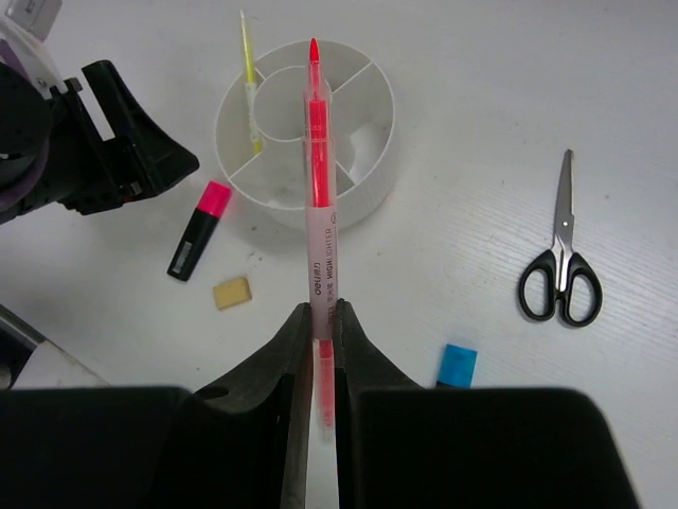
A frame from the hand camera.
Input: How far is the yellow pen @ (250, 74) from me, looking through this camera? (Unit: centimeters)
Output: 34.4 centimetres
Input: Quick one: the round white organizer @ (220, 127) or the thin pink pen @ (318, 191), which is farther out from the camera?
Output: the round white organizer
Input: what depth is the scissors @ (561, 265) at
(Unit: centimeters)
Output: 34.9 centimetres
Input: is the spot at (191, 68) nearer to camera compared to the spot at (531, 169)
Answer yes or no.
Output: no
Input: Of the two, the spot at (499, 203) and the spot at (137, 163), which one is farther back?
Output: the spot at (499, 203)
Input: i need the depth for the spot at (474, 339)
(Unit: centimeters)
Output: 35.6 centimetres
